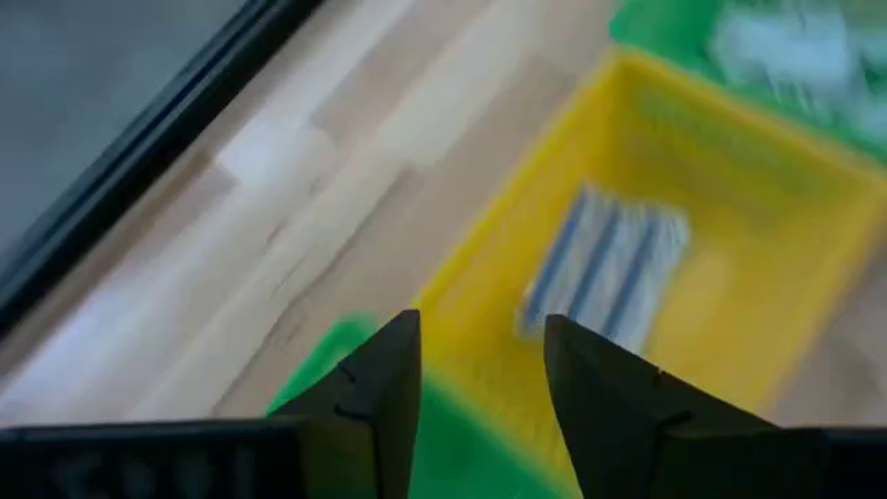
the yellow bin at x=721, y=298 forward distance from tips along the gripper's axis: 8.6 centimetres
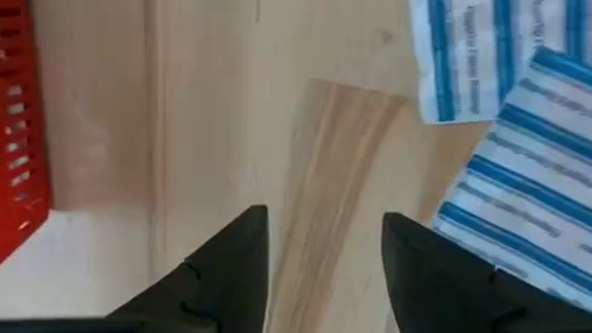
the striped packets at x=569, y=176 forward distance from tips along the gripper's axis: 1.2 centimetres
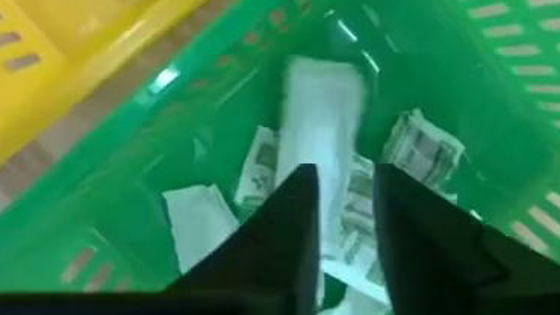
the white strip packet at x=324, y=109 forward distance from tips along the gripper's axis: 3.3 centimetres
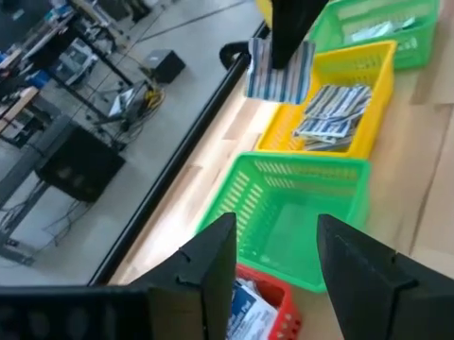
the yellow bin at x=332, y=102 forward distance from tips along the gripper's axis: 27.1 centimetres
